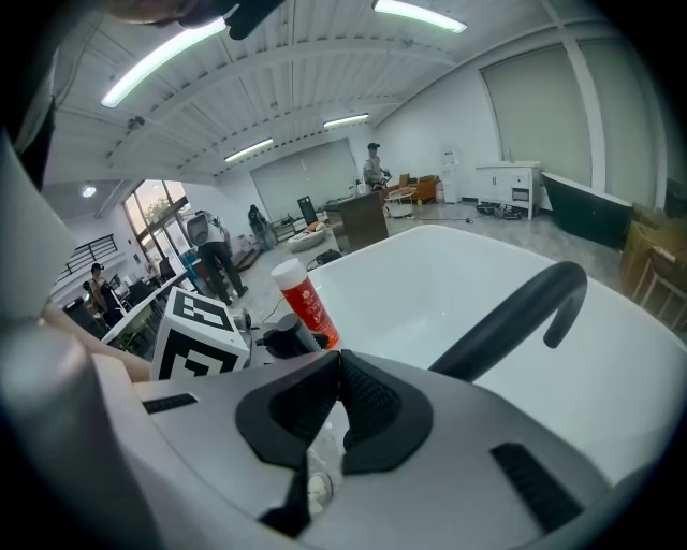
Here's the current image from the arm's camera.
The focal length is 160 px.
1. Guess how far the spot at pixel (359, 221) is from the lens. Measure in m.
The depth is 1.645 metres.
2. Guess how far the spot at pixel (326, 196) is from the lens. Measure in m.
The depth is 5.405 metres.
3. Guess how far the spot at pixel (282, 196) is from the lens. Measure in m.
The depth is 5.025 metres.
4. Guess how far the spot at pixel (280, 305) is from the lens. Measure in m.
The depth is 1.772 metres.
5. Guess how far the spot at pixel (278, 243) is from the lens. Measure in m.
The depth is 5.076 metres.
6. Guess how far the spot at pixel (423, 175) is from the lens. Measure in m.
The depth is 3.834 metres.
